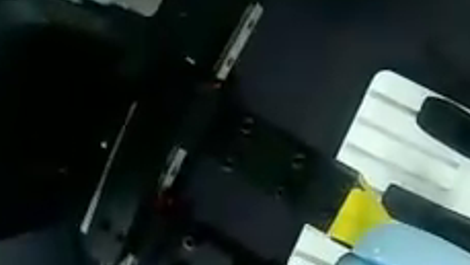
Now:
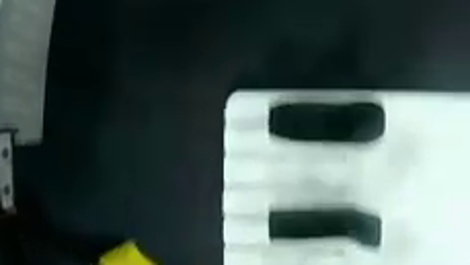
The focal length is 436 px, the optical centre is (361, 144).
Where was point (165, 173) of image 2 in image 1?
[282, 109]
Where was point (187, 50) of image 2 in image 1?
[351, 9]
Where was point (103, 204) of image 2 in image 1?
hidden
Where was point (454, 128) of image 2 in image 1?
out of view
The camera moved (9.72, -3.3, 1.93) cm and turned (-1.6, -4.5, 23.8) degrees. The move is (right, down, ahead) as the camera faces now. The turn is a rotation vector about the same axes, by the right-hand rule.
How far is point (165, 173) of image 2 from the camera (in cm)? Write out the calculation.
Match in image 1: (282, 109)
Lens distortion: too large to triangulate
Depth ≈ 27.8 cm
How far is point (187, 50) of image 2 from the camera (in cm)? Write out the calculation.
Match in image 1: (351, 9)
Lens distortion: too large to triangulate
Depth ≈ 28.2 cm
